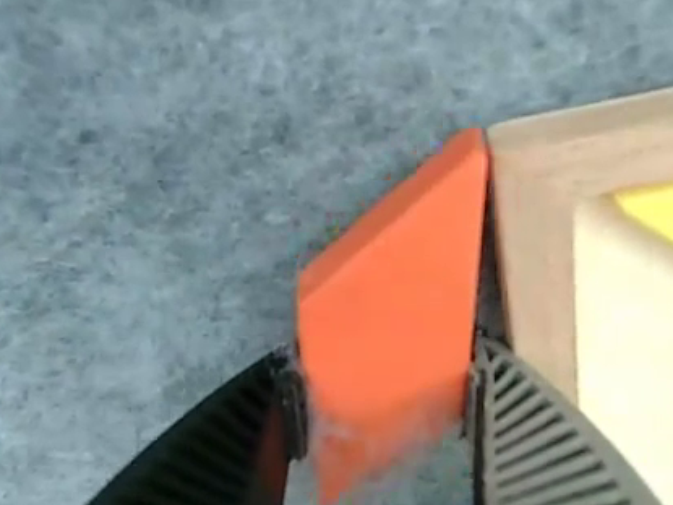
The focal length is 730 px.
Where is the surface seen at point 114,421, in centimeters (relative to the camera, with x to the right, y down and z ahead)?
(-4.1, 3.1, 13.7)

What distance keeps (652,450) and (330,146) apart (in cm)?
8.7

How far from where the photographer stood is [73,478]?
146 mm

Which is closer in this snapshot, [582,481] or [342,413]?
[582,481]

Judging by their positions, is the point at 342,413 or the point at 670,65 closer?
the point at 670,65

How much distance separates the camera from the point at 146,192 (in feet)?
0.35

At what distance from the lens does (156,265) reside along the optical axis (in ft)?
0.38

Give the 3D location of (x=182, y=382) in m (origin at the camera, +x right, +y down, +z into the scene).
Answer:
(-0.027, 0.023, 0.131)

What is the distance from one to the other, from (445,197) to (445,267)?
1.1cm

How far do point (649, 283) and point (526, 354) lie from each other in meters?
0.02

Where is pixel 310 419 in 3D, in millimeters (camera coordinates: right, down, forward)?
(-4, 27, 120)

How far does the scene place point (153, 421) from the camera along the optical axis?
0.448 ft

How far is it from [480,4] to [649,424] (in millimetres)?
85

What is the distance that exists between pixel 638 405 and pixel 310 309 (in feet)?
0.21

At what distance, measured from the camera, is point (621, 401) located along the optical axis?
0.423ft

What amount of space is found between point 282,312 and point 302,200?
0.073ft

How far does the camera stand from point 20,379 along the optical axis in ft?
0.43

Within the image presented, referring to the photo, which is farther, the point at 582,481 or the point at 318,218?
the point at 318,218

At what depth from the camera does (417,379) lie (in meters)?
0.11

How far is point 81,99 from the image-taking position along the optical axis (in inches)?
3.86

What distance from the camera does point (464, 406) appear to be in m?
0.12
